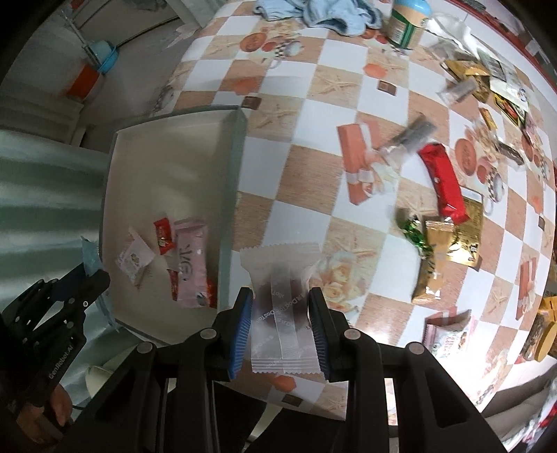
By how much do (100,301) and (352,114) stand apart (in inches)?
12.49

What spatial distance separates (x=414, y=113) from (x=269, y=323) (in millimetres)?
268

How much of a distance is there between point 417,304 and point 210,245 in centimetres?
24.0

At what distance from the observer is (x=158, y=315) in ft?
0.791

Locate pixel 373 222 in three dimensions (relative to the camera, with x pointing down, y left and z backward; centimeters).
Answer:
(-1.5, -9.5, -20.3)

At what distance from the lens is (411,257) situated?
0.196 m

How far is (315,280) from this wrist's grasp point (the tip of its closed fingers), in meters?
0.093

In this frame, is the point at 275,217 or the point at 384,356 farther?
the point at 275,217

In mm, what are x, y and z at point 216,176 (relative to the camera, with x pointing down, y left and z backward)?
(-68, 71, -224)

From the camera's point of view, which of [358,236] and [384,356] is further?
[358,236]

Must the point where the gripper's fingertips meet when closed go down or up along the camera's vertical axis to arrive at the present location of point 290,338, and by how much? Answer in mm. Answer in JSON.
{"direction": "down", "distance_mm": 24}

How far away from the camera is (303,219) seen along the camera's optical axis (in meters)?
0.215

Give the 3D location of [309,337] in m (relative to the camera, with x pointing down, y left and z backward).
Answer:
(0.060, -0.017, -0.118)

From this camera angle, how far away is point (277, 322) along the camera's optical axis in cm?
12.1

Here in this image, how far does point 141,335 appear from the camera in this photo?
0.720 ft

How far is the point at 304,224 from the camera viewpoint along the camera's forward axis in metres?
0.215

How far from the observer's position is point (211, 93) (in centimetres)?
23.0

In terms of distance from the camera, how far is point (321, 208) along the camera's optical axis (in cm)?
21.2

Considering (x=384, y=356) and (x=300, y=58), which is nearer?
(x=384, y=356)

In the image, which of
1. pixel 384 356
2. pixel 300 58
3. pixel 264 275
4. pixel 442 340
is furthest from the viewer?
pixel 300 58

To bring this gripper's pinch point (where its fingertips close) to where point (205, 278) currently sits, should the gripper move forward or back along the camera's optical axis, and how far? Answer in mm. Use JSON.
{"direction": "forward", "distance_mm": 73}

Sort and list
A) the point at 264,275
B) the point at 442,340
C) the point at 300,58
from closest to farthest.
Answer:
the point at 264,275 < the point at 442,340 < the point at 300,58

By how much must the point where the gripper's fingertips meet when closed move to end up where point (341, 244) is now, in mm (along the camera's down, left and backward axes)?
(-30, -61, -80)

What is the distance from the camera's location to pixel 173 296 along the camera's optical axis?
231 mm

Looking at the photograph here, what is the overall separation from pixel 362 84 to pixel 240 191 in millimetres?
199

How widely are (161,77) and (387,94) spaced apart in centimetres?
35.1

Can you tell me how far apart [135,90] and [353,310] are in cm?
50.1
